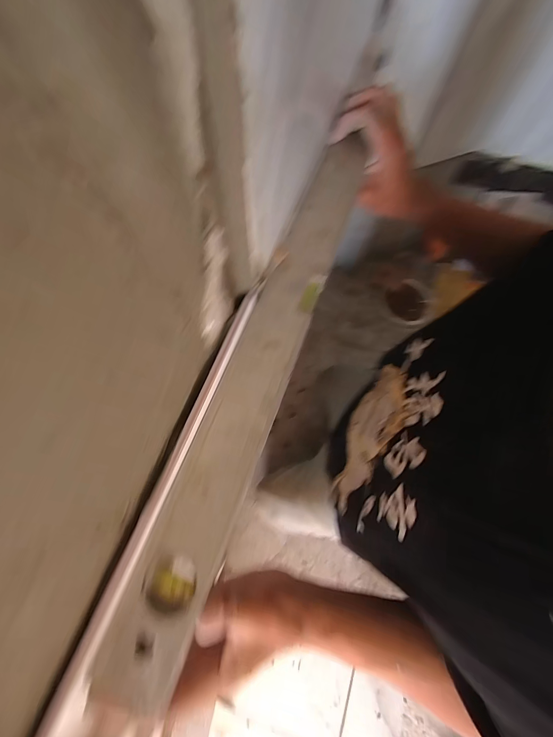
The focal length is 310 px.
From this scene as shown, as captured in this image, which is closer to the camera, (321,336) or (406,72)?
(406,72)

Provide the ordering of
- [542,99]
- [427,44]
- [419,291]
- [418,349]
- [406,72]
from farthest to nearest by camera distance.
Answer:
[419,291] > [542,99] > [406,72] > [427,44] > [418,349]

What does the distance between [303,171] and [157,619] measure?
0.38m

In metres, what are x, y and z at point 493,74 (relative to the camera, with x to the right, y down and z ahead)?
(0.489, -0.662, 0.706)

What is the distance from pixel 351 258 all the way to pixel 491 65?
56.1 cm

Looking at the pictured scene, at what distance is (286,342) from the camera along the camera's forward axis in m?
0.26

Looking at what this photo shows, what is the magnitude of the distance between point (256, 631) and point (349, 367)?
0.64 meters

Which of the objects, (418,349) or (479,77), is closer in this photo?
(418,349)

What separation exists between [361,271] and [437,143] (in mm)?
430

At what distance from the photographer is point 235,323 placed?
256 millimetres

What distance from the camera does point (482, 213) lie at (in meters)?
0.40

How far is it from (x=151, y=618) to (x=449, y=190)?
1.27 metres

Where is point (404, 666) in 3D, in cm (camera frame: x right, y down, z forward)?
(11.6, 26.8, 28.3)

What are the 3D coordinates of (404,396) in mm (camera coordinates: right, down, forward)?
(118, 26, 289)

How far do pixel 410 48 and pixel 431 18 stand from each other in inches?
2.31

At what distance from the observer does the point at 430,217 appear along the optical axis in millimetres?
395

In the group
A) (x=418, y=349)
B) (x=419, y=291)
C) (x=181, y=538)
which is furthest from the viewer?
(x=419, y=291)

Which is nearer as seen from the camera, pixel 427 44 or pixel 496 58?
pixel 427 44

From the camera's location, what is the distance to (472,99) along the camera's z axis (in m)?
0.76

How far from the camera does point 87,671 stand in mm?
182

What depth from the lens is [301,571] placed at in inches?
33.23

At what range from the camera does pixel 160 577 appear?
20.2 cm

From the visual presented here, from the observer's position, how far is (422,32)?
0.57 m
